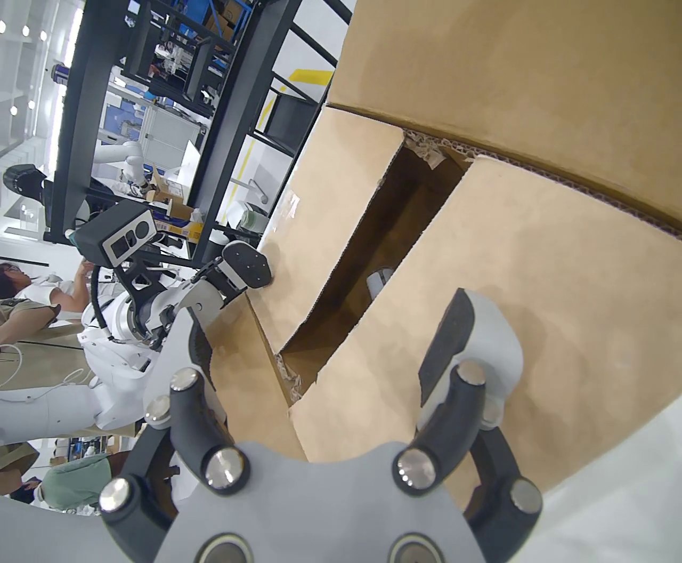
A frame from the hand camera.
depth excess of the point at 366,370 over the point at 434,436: 4.0 inches.
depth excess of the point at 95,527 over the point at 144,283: 2.7 inches.
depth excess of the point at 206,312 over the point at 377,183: 4.0 inches.
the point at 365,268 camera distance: 15.3 inches.
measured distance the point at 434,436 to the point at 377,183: 6.4 inches.
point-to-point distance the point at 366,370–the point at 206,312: 7.9 inches.
